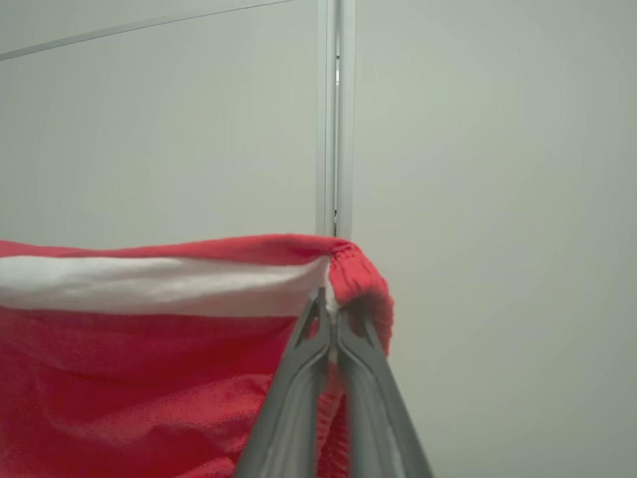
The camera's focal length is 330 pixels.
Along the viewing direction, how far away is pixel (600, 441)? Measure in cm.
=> 49.9 centimeters
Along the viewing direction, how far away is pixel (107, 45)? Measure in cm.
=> 86.0 centimeters
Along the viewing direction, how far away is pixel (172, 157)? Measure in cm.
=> 78.1 centimeters
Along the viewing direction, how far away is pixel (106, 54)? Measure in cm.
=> 85.9 centimeters
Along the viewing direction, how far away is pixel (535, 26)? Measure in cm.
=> 58.2 centimeters
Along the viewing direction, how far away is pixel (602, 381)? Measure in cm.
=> 50.6 centimeters
